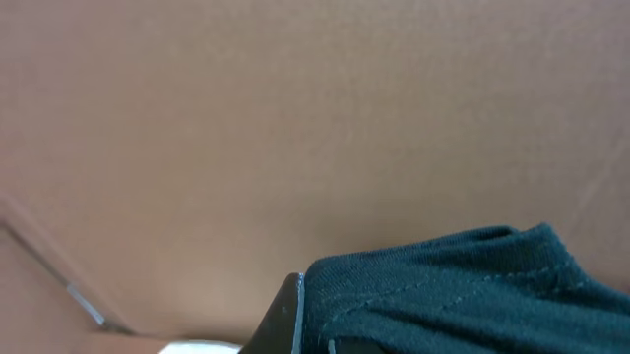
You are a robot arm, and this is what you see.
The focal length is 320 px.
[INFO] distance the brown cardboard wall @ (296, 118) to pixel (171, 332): 568 mm
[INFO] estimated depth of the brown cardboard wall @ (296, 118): 301 mm
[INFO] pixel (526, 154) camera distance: 304 mm
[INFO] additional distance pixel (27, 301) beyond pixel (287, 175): 206 mm
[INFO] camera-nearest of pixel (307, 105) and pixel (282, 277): pixel (307, 105)
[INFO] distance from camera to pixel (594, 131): 284 mm
